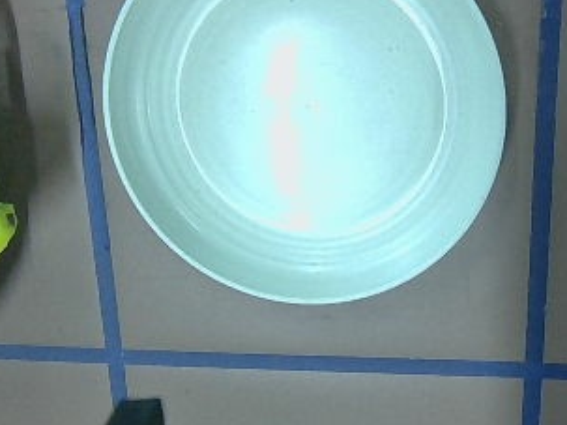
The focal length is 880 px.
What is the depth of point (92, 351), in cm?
50.6
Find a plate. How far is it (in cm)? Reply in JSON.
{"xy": [305, 79], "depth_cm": 43.7}
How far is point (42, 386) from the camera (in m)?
0.52
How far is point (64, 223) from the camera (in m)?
0.48
